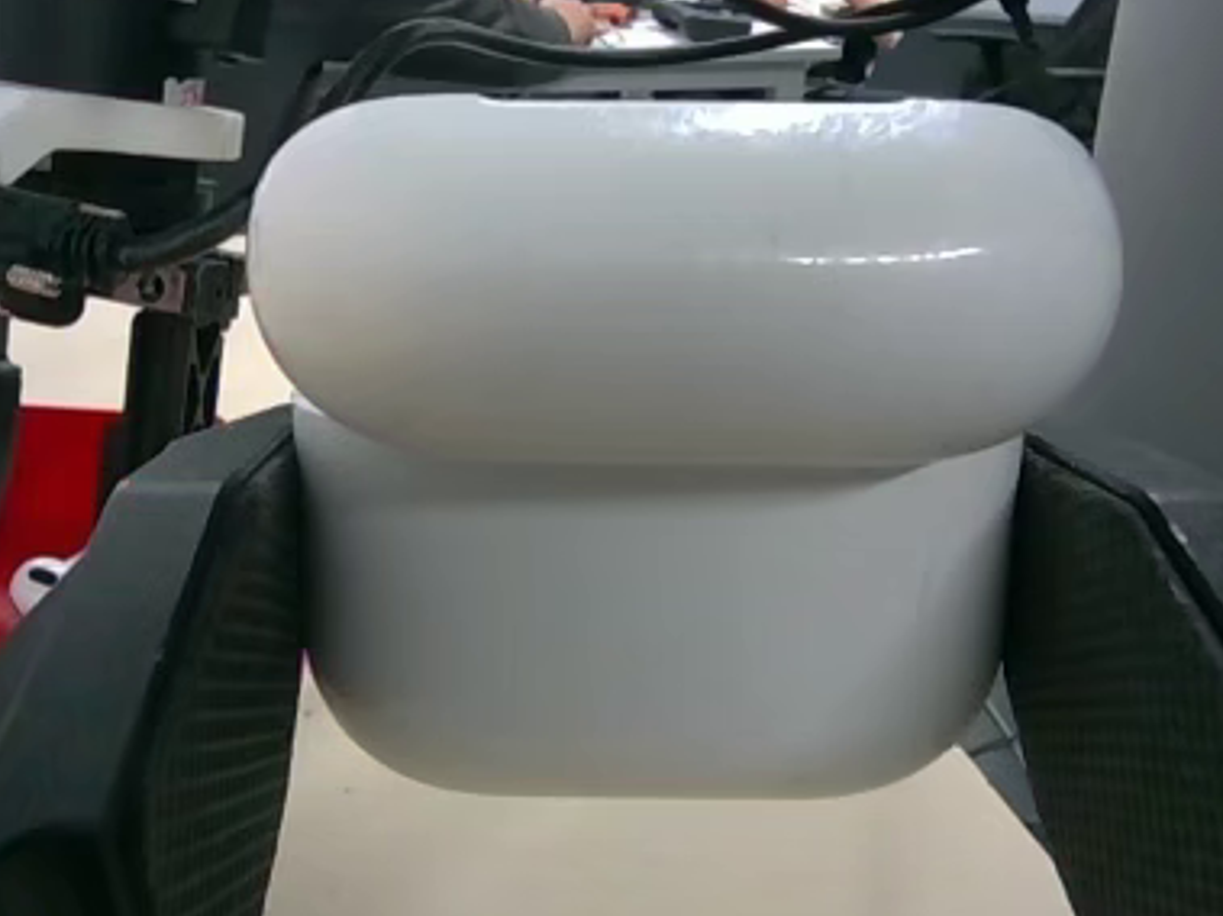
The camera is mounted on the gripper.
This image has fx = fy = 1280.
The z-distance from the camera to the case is 0.080 metres.
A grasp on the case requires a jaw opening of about 0.048 metres.
